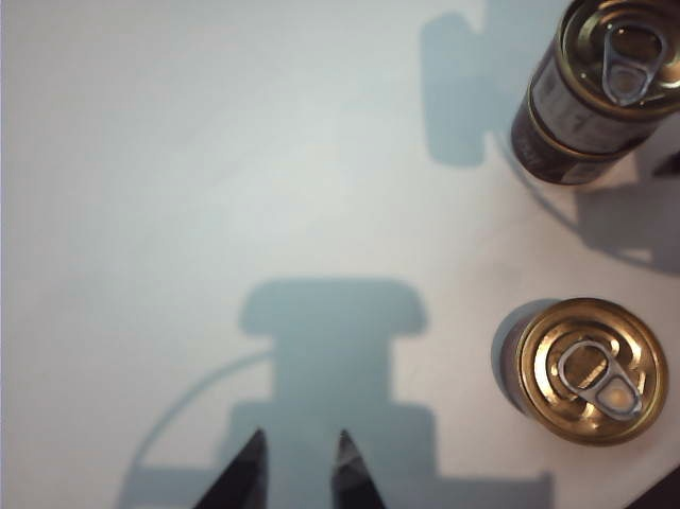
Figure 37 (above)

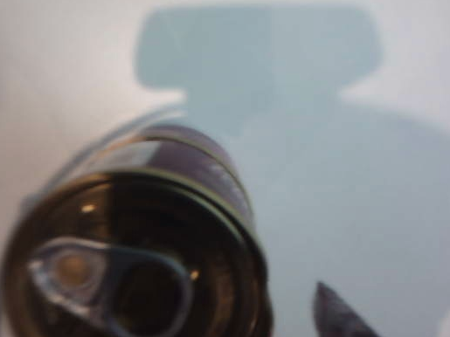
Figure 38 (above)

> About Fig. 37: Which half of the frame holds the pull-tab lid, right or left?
Right
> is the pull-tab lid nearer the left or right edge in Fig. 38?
Left
